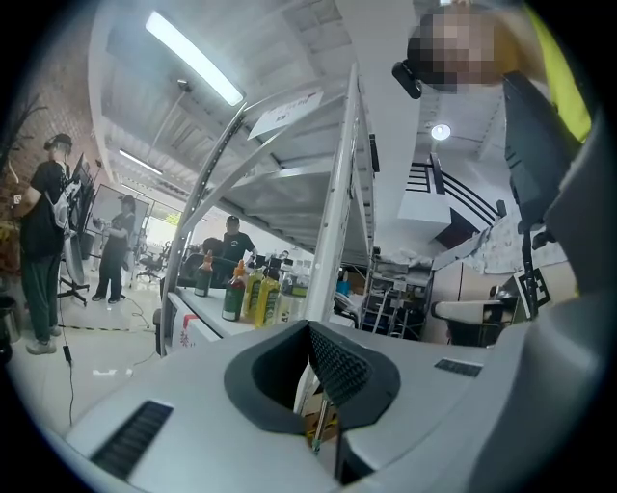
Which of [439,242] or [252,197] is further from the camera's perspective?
[439,242]

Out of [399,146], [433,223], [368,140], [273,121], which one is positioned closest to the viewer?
[273,121]

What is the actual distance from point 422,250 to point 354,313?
3.469 metres

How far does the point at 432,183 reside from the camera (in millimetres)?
2509

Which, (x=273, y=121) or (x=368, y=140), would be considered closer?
(x=273, y=121)

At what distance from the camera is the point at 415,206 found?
2391mm

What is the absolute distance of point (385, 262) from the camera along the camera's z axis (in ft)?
10.778

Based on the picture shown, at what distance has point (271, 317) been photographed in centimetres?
35.0

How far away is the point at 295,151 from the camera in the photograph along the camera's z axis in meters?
0.752

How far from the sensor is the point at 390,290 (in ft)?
10.036

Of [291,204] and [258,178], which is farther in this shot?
[291,204]

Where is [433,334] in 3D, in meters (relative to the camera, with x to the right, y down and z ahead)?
(1.671, 1.199, 1.424)

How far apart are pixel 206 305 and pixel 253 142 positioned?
0.842 m

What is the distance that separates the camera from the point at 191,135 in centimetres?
167.4

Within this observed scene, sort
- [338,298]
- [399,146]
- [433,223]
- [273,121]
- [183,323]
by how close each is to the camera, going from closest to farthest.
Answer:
[183,323] < [273,121] < [338,298] < [399,146] < [433,223]

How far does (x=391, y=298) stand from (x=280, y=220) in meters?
3.307

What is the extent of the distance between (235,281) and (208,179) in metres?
0.453

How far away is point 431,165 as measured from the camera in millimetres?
2582

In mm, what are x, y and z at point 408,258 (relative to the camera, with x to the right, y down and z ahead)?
(2321, 293, 3032)

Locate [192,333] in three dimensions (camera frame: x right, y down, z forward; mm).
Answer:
(-297, 223, 277)

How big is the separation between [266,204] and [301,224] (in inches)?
8.89

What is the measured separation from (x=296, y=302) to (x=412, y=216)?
2957 millimetres

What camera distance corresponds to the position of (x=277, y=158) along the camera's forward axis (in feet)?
2.749
